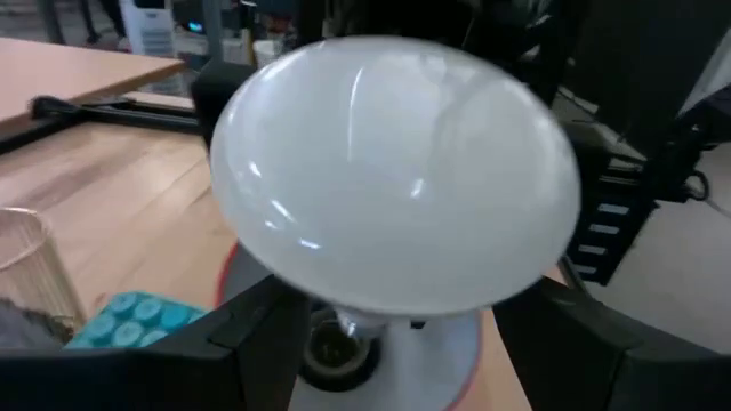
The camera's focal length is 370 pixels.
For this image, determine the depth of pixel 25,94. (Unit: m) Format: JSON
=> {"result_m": 0.683}
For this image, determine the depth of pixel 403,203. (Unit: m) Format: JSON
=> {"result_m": 0.080}
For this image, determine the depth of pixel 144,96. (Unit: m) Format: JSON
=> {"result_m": 0.760}
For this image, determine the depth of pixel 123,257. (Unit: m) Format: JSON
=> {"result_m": 0.355}
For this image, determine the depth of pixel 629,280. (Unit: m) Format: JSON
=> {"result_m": 1.662}
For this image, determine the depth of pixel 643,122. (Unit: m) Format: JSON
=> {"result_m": 3.087}
